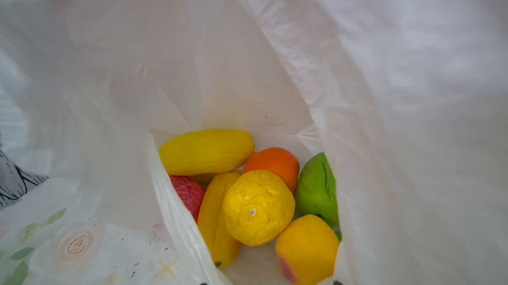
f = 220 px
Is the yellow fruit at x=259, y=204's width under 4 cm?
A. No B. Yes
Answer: A. No
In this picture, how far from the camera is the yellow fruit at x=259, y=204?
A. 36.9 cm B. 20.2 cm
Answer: B. 20.2 cm
